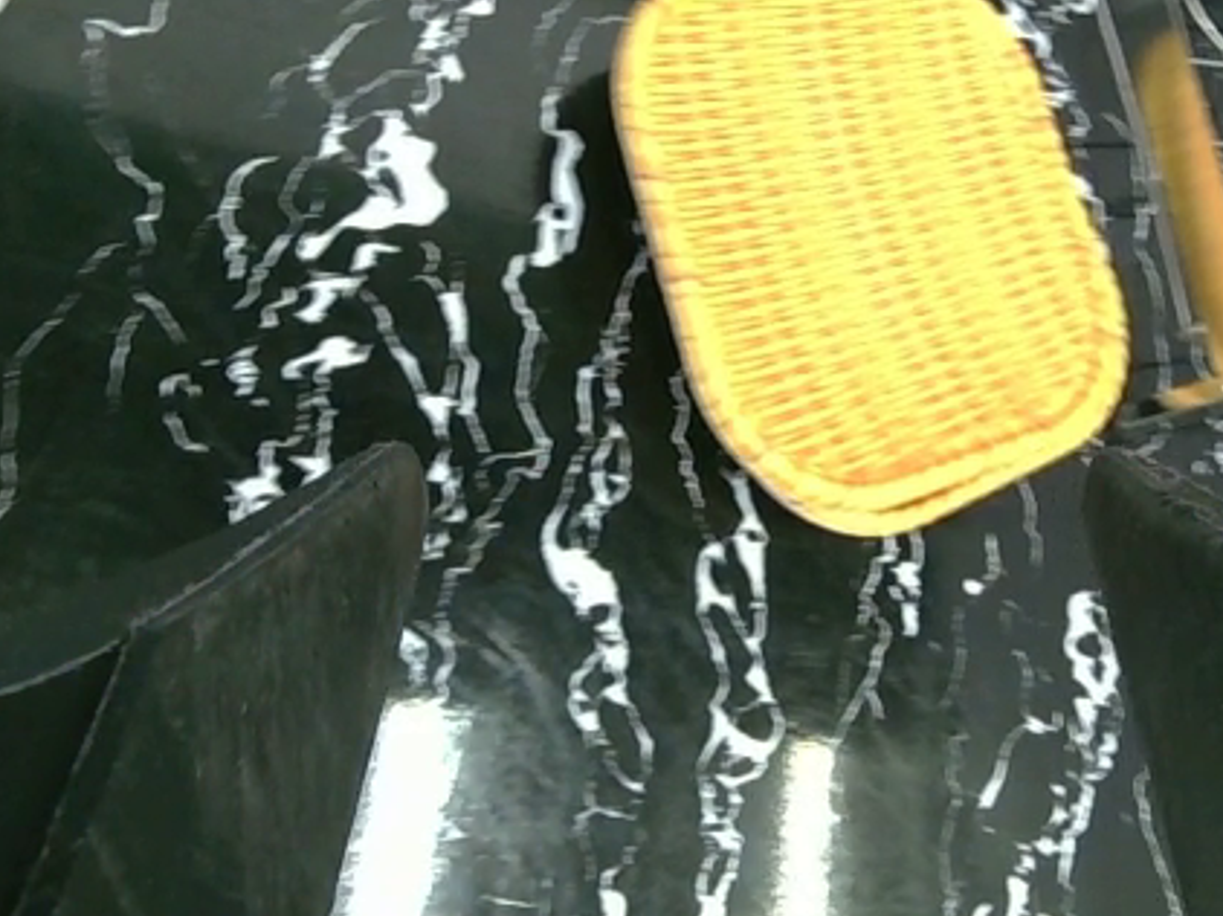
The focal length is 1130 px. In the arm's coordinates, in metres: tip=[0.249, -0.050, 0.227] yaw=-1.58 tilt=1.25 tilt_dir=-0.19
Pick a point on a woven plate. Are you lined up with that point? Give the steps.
Woven plate: at (894, 294)
Spot straight below the gripper: (399, 601)
Offset right in the picture ≈ 0.162 m
Offset up in the picture ≈ 0.120 m
Picture right, in the arm's axes = (cos(yaw), sin(yaw)) = (cos(-1.58), sin(-1.58)) = (-0.009, -1.000)
Picture up, in the arm's axes = (-sin(yaw), cos(yaw)) = (1.000, -0.009)
Move = offset right × picture right + offset up × picture up = 0.162 × (-0.009, -1.000) + 0.120 × (1.000, -0.009) = (0.119, -0.163) m
Target = tip + move = (0.249, -0.050) + (0.119, -0.163) = (0.368, -0.213) m
Distance to move = √(0.119² + (-0.163)²) = 0.202 m
Lined up (within 0.02 m)? 0.202 ≥ 0.02, so no
